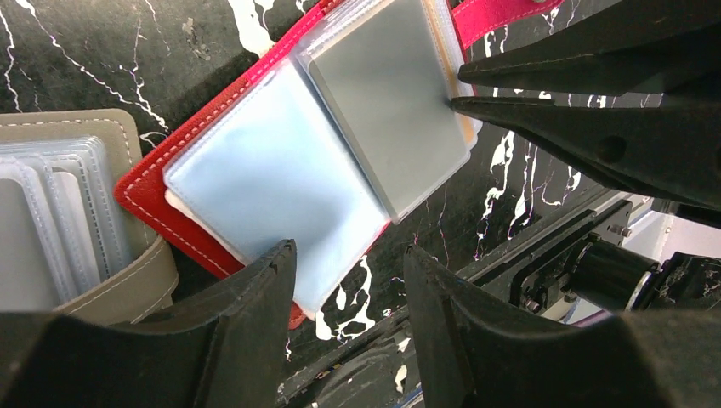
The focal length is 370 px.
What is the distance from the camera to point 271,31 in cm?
13.6

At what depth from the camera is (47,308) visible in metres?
0.107

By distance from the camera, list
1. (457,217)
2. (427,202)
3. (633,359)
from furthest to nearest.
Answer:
(457,217)
(427,202)
(633,359)

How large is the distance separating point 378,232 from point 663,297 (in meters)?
0.270

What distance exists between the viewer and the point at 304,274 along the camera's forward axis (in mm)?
163

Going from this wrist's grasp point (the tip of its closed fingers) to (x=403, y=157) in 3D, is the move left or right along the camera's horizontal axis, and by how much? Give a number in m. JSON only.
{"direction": "right", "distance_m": 0.025}

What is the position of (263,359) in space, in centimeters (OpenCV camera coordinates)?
(-2.4, 4.1, 9.8)

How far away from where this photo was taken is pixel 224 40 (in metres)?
0.128

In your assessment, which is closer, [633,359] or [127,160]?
[633,359]

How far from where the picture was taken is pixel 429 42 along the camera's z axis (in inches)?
5.89

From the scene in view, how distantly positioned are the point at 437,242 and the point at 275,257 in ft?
0.465

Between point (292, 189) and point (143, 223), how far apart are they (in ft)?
0.178

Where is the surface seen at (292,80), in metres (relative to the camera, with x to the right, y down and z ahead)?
(-0.022, -0.046, 0.132)

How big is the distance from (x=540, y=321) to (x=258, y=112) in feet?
0.349

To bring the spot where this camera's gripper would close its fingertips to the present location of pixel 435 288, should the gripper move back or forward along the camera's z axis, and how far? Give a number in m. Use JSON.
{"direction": "back", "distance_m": 0.055}

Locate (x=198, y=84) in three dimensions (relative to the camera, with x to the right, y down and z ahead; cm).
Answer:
(-5.5, -4.3, 12.9)

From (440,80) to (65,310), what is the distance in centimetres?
15.6

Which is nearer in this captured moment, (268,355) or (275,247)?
(268,355)

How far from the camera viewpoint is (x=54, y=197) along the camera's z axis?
0.327 ft

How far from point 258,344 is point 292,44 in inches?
4.11

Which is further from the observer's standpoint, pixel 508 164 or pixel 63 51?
pixel 508 164

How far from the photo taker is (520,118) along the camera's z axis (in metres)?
0.133

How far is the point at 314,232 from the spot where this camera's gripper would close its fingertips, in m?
0.019

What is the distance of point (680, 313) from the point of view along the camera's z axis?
0.034 meters

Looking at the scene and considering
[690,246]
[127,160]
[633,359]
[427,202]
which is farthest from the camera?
[690,246]

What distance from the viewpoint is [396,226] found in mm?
213

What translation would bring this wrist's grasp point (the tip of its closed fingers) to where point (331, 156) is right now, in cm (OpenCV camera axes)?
(-0.7, -3.9, 0.3)
